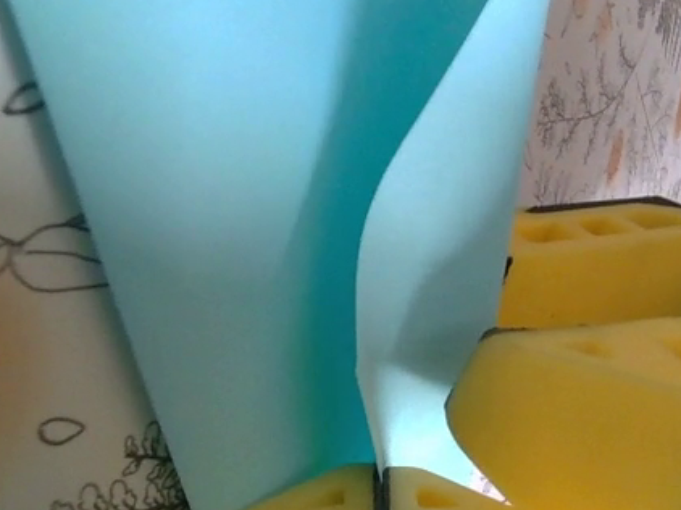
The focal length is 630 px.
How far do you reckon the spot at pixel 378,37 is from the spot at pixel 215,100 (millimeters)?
24 millimeters
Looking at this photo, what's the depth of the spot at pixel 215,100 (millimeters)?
62 millimeters
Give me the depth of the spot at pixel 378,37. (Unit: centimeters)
7.5 centimeters
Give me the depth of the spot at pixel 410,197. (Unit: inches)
3.2 inches
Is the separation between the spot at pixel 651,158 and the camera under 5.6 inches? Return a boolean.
false
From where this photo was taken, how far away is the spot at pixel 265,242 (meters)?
0.071 meters
